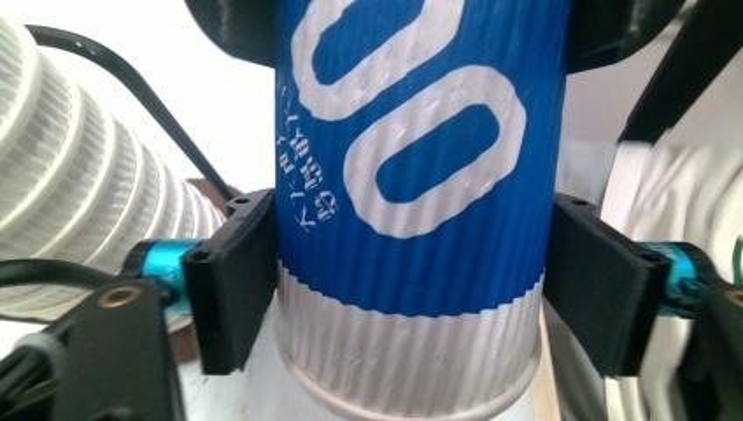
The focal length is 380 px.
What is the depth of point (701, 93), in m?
0.40
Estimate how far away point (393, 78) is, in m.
0.06
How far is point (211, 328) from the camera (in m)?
0.07
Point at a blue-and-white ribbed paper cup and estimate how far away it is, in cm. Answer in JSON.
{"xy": [421, 81], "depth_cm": 6.1}
